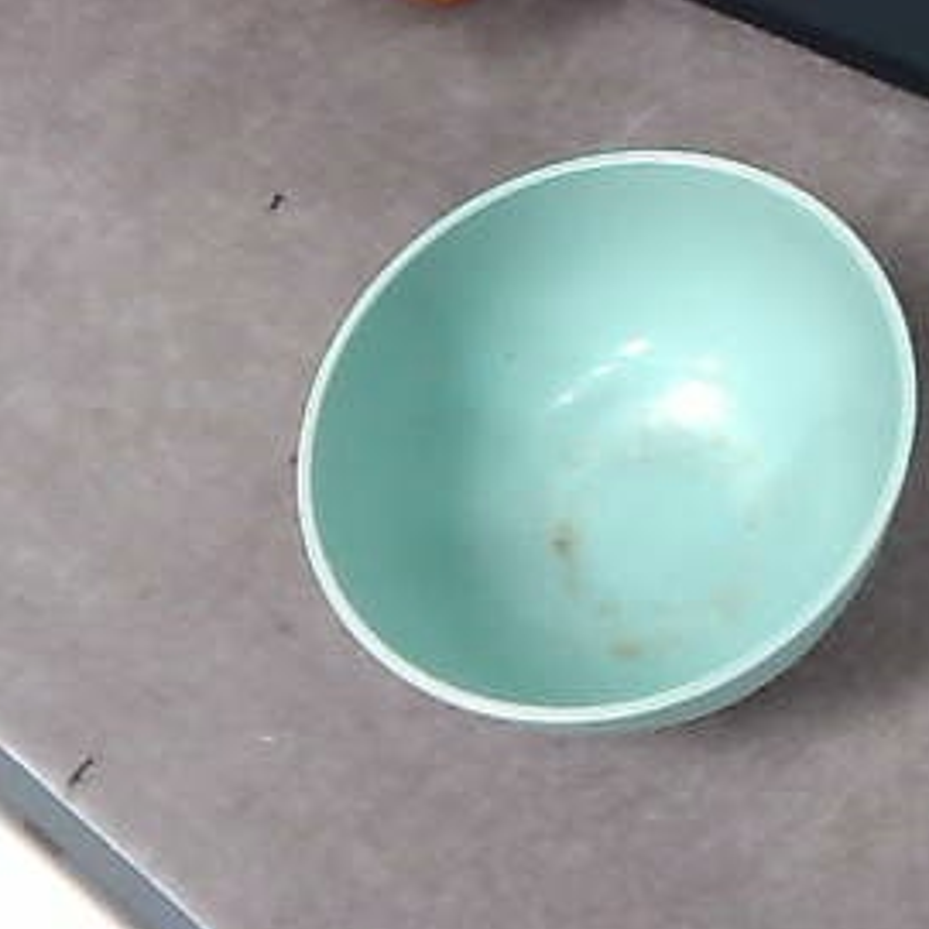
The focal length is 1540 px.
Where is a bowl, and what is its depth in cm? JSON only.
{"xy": [608, 440], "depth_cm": 34.7}
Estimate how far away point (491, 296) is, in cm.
33.2
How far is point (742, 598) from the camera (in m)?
0.330
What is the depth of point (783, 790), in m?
0.315
